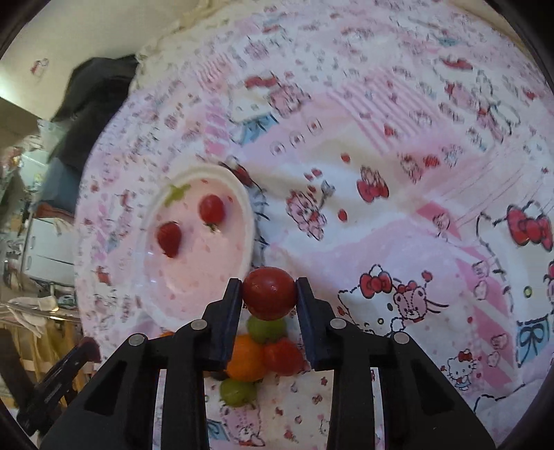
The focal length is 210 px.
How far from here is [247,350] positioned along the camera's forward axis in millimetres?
153

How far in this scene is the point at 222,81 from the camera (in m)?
0.303

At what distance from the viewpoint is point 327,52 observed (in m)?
0.210

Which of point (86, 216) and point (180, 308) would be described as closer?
point (180, 308)

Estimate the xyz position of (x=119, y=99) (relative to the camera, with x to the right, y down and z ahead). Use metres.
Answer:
(-0.751, -0.660, 0.732)

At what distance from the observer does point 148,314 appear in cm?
21.9

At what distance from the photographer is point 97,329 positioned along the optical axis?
11.56 inches

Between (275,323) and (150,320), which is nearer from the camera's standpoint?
(275,323)

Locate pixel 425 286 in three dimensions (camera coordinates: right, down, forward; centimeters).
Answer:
(10.2, 3.6, 10.7)

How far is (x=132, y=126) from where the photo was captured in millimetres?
457

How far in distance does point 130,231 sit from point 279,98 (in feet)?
0.970

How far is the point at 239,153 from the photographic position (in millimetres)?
221

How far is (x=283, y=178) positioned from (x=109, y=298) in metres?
0.375

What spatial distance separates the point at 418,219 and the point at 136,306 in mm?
357

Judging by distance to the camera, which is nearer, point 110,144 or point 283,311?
point 283,311

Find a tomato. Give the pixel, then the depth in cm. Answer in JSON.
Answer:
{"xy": [269, 293], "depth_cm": 10.9}

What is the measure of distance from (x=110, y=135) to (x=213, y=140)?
1.542 feet

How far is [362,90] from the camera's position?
16.8 cm
